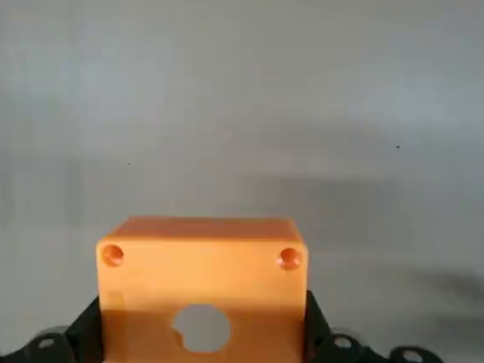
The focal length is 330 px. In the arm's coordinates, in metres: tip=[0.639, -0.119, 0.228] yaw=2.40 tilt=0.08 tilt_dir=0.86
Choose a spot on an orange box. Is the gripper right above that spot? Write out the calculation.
Orange box: at (160, 264)
Where the gripper would land: (208, 298)
Gap right in the picture: about -0.014 m
Gap up in the picture: about 0.032 m
Picture right, in the arm's axes = (cos(yaw), sin(yaw)) = (cos(2.40), sin(2.40)) = (-0.737, 0.675)
Picture up, in the arm's axes = (-sin(yaw), cos(yaw)) = (-0.675, -0.737)
Move = gap right * picture right + gap up * picture up = -0.014 * (-0.737, 0.675) + 0.032 * (-0.675, -0.737) = (-0.011, -0.033) m
Target = tip + move = (0.639, -0.119) + (-0.011, -0.033) = (0.628, -0.152) m
Length of the move = sqrt((-0.011)^2 + (-0.033)^2) = 0.035 m
Lined up (within 0.02 m)? 0.035 >= 0.02, so no
